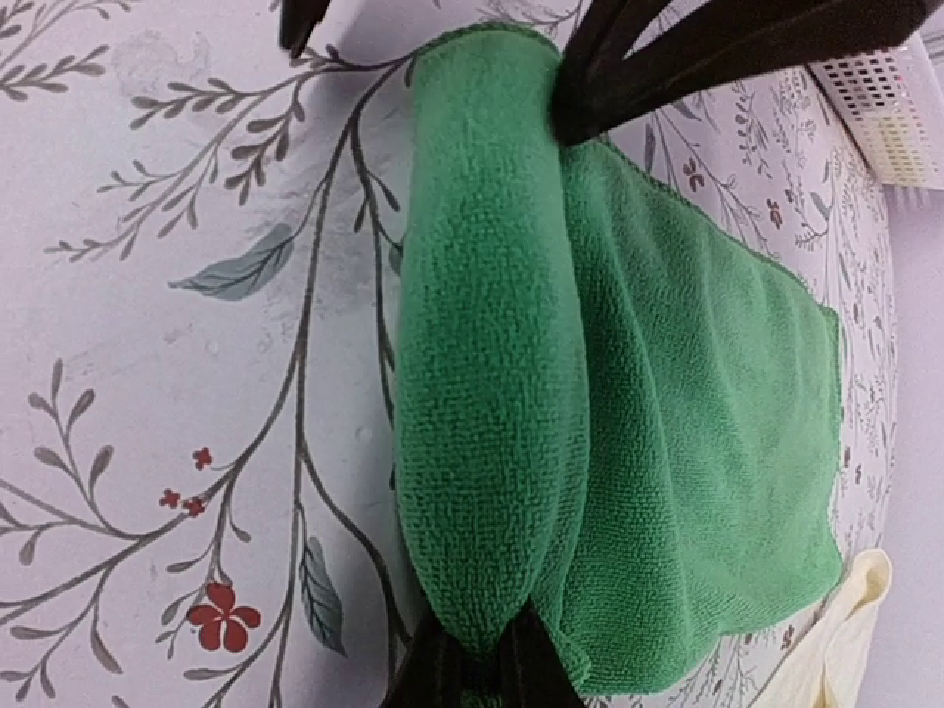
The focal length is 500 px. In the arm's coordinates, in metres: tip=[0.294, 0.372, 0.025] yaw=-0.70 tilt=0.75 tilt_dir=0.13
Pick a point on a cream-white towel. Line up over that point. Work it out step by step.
Cream-white towel: pixel (820, 674)
Where the gripper would land: (438, 581)
Offset right in the image ≈ 0.291 m
Offset up in the image ≈ -0.169 m
Image right, in the arm's axes = (cos(yaw), sin(yaw)) = (cos(-0.70), sin(-0.70)) = (0.765, -0.644)
Image up, in the arm's axes = (-sin(yaw), cos(yaw)) = (0.644, 0.765)
Move = offset right × image right + offset up × image up = 0.291 × (0.765, -0.644) + (-0.169) × (0.644, 0.765) = (0.114, -0.317) m
New position = tip + move = (0.294, 0.372) + (0.114, -0.317) = (0.408, 0.055) m
Length of the move = √(0.114² + (-0.317)²) = 0.337 m
Lined up before moving (within 0.02 m)? 0.337 ≥ 0.02, so no
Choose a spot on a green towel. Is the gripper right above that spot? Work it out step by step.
Green towel: pixel (617, 379)
Where the gripper would land: (438, 581)
Offset right in the image ≈ 0.039 m
Offset up in the image ≈ 0.046 m
Image right, in the arm's axes = (cos(yaw), sin(yaw)) = (cos(-0.70), sin(-0.70)) = (0.765, -0.644)
Image up, in the arm's axes = (-sin(yaw), cos(yaw)) = (0.644, 0.765)
Move = offset right × image right + offset up × image up = 0.039 × (0.765, -0.644) + 0.046 × (0.644, 0.765) = (0.059, 0.010) m
New position = tip + move = (0.294, 0.372) + (0.059, 0.010) = (0.353, 0.382) m
Length of the move = √(0.059² + 0.010²) = 0.060 m
Lined up (within 0.02 m)? 0.060 ≥ 0.02, so no
